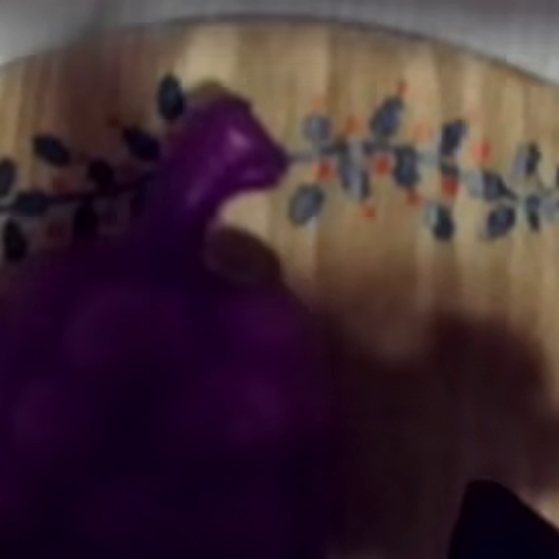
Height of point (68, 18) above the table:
0.0 centimetres
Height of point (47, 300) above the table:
4.0 centimetres
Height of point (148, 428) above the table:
4.7 centimetres
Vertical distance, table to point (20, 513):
4.7 centimetres
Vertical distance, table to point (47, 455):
4.8 centimetres
